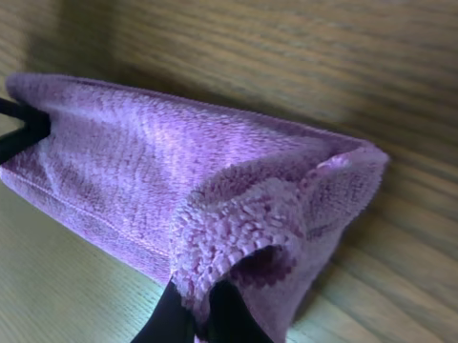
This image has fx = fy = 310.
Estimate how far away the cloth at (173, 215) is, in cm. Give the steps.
Actual span ≈ 10.4 cm
Edge pixels: (157, 280), (202, 102)
Span in the image = √((202 − 157)² + (280 − 102)²) = 184 px
Distance from the camera = focal length × actual span ÷ span in the image = 310 × 10.4 ÷ 184 = 17.5 cm
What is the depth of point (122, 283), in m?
0.21
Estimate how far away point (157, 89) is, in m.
0.18
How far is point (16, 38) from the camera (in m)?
0.24
